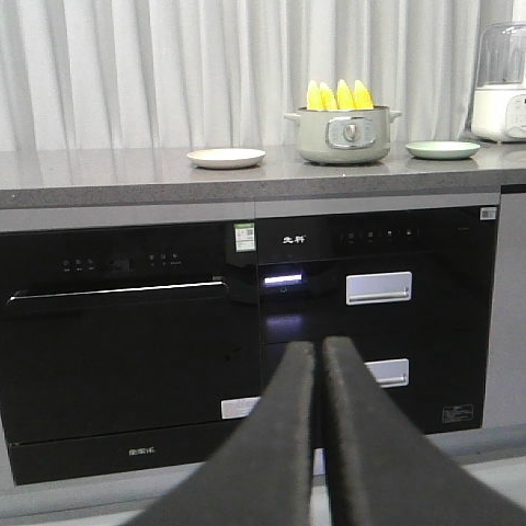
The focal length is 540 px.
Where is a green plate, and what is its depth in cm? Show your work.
Pixel: (442, 149)
Edges: (407, 150), (478, 150)
Apparent size = 478 - 407 = 71 px
True size ≈ 18.2 cm
Depth = focal length · true size / apparent size = 540 · 18.2 / 71 = 138.4 cm
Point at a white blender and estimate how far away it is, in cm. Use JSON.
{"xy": [512, 81], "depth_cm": 174.0}
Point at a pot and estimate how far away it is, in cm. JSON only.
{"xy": [343, 136], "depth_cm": 127.4}
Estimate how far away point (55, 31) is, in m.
1.594
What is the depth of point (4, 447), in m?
1.251
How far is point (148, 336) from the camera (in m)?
1.235
